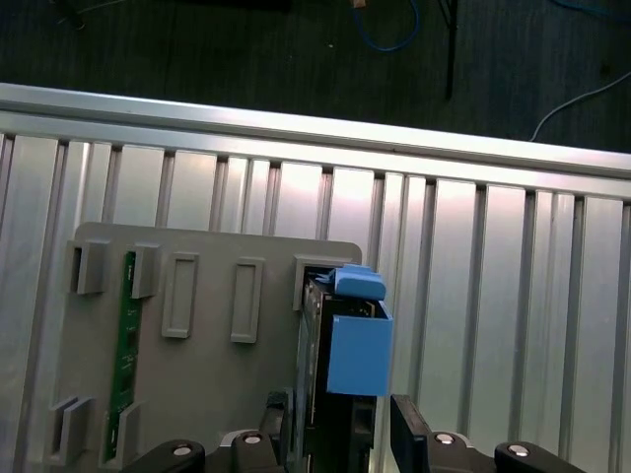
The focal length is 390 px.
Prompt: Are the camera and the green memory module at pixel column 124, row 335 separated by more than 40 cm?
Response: Nope.

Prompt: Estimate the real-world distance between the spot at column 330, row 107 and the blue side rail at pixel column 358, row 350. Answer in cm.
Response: 107.4

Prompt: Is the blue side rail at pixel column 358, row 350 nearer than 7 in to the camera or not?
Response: Yep.

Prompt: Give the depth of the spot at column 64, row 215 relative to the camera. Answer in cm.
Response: 28.4

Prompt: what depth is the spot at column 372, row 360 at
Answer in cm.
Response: 13.1

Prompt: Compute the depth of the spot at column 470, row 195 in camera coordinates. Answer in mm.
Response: 299

